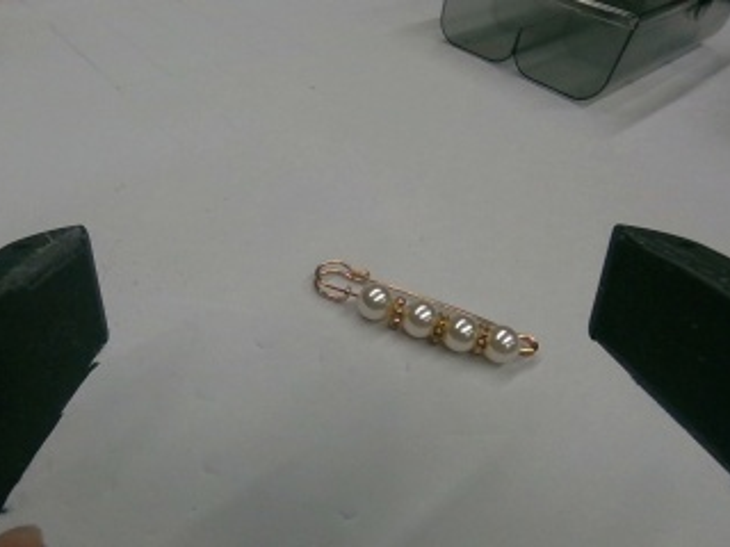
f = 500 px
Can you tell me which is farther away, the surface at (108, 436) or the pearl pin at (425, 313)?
That would be the pearl pin at (425, 313).
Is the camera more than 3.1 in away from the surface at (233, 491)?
yes
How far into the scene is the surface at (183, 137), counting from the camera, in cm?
22.4 cm.
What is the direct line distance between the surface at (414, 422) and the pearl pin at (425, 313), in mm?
That's roughly 34 mm.
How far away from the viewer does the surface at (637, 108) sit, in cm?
The camera is 30.8 cm from the surface at (637, 108).
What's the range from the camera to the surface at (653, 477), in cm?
Roughly 14.1 cm.
